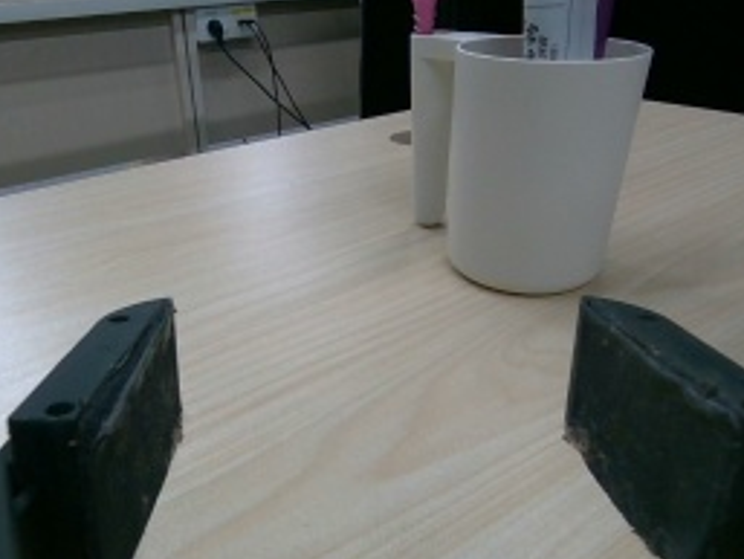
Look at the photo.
Operator: Which side should I shove the white cup at (542,149) from, left or right, so it slides out of the frame across the closer side edge?
Robot: Left.
Operator: Sweeping sideways from the photo's centre, which direction gets you to the white cup at (542,149) before you hit the edge, left or right?
Robot: Right.
